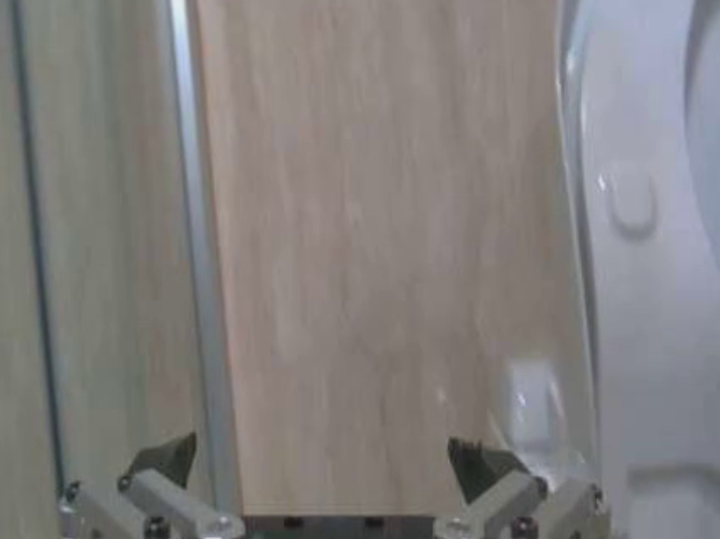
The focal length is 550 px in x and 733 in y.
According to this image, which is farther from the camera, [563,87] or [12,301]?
[12,301]

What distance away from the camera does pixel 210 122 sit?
2.610 feet

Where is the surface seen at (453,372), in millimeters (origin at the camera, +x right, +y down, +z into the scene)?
(127, 108, 778)

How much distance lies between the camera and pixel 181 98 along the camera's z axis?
0.754 meters

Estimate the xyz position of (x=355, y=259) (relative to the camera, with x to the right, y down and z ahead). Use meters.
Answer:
(-0.009, -0.010, 0.787)

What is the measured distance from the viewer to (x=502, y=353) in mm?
778

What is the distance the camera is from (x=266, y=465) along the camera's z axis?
30.68 inches

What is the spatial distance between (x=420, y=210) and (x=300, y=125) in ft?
0.640

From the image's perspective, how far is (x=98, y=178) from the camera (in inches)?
30.82

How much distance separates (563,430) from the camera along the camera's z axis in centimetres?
52.1

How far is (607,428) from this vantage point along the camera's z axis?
44.0 centimetres

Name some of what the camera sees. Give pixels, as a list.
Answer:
- shower glass (10,205)

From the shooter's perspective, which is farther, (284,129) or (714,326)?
(284,129)

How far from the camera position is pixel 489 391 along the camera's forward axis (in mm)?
776

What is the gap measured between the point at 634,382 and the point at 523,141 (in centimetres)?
40.2

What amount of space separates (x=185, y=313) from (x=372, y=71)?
14.57 inches

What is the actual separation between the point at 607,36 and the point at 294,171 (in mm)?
430

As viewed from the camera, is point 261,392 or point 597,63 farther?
point 261,392
